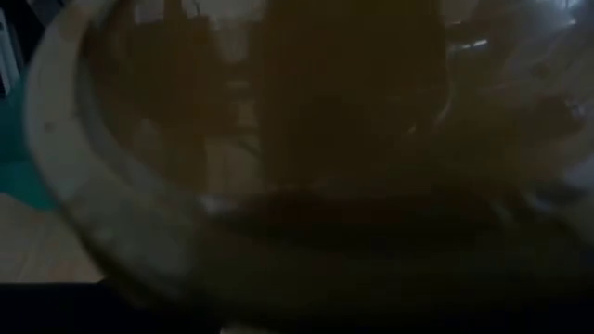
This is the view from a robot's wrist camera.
Range to pixel (25,217) in centimeters? Round it. Number only. -> 29
Give the depth of pixel (37,244) relative to the camera. Use centimeters. Round it. Number only. -> 27
How far off is pixel (9,199) from whoever took this picture in centimeters? Round it. Number only. -> 30
So how far away from us is pixel (57,226) in this picture in centimeters? Round it. Number only. -> 28
Distance of pixel (47,251) from the lens in centimeters? Round it. Number only. -> 26
Guess how far pixel (17,105) is from the lens. Use centimeters. Round it. Number only. -> 31
Work out how far pixel (22,234) is from the camera's viewpoint. Use centimeters. Round it. Number only. -> 28
